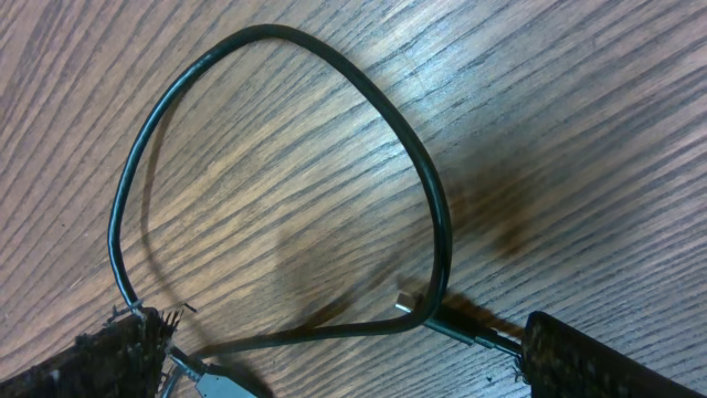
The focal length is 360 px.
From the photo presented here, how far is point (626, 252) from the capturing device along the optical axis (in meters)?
0.11

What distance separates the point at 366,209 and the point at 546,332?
0.237 ft

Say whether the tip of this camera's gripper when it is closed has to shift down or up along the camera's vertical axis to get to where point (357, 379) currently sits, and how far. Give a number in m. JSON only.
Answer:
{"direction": "down", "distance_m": 0.042}

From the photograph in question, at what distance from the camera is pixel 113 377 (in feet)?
0.24

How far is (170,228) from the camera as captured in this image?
16.8 cm

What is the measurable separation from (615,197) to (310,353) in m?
0.13

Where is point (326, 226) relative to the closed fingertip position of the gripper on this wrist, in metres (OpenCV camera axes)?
(-0.009, -0.023, 0.049)

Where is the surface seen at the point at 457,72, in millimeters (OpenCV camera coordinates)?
(36, -42, 120)

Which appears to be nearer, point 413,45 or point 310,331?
point 413,45

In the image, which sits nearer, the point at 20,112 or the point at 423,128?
the point at 423,128

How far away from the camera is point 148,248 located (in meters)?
0.17

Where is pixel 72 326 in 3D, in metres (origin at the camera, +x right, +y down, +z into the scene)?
(-0.157, 0.073, 0.200)

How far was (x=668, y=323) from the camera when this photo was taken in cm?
11.3

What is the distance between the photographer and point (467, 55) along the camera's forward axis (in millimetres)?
119

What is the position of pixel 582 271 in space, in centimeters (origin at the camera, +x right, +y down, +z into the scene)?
(7.7, 2.5, 11.8)

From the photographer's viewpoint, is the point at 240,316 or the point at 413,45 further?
the point at 240,316

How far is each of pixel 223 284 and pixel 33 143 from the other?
131 millimetres

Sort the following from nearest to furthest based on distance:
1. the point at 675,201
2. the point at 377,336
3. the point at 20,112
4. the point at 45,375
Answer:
the point at 45,375 → the point at 675,201 → the point at 377,336 → the point at 20,112

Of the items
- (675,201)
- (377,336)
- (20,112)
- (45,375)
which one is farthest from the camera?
(20,112)

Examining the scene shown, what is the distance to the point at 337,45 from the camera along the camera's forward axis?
0.13 metres

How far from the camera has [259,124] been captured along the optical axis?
0.479 feet

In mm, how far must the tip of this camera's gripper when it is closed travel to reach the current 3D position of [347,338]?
59

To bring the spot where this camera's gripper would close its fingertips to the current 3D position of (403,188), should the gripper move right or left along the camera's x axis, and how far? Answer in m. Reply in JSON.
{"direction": "right", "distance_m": 0.020}

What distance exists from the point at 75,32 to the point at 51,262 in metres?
0.12

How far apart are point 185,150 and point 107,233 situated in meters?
0.06

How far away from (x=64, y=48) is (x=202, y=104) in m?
0.08

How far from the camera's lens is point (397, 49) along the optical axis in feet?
0.41
